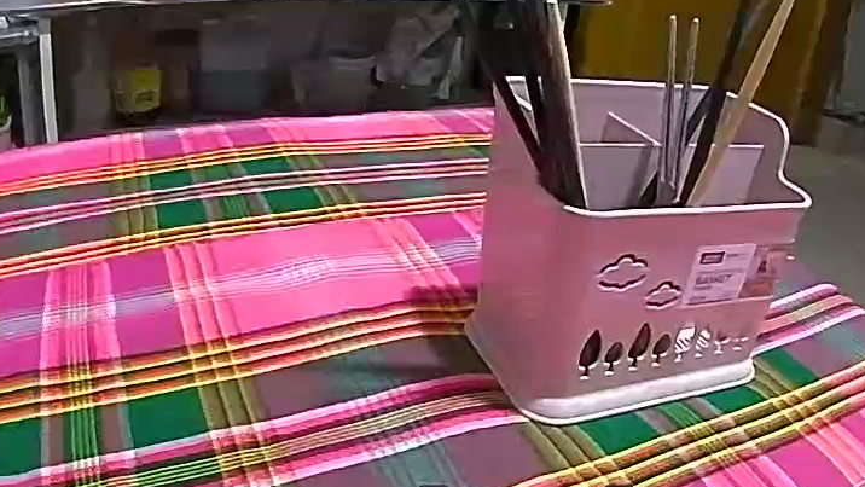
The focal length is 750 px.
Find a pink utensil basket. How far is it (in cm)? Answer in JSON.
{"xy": [611, 307], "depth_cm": 33.6}
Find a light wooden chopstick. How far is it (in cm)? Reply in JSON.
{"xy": [719, 149], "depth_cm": 33.1}
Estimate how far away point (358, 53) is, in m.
1.620
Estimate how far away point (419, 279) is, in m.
0.442
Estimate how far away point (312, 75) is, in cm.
156.5
